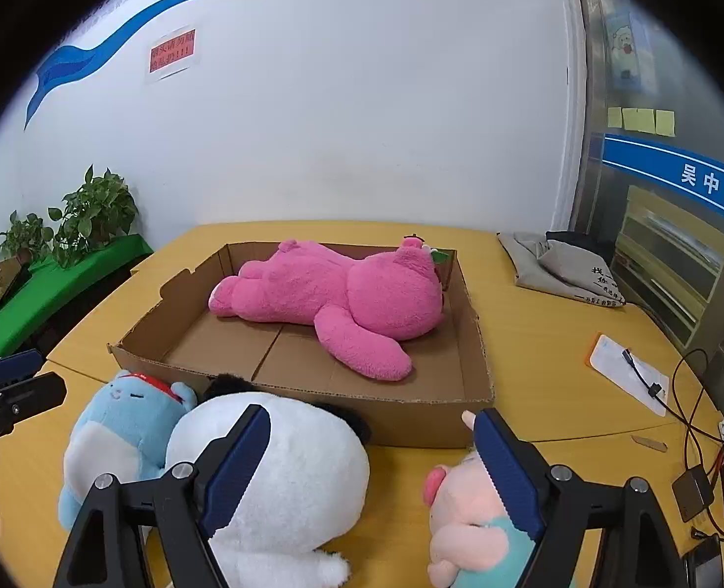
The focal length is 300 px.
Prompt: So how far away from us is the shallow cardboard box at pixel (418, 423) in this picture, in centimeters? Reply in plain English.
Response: It's about 25.3 centimetres away.

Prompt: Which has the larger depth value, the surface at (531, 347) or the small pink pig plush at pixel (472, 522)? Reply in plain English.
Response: It's the surface at (531, 347).

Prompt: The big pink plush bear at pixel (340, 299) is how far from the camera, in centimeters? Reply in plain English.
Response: I'd say 39.5 centimetres.

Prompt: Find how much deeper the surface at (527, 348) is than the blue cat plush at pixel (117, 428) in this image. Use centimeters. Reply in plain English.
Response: The surface at (527, 348) is farther by 22.6 centimetres.

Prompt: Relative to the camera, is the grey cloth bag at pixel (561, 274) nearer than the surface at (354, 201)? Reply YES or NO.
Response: YES.

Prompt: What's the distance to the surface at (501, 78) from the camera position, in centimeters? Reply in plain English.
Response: Somewhere near 68.6 centimetres.

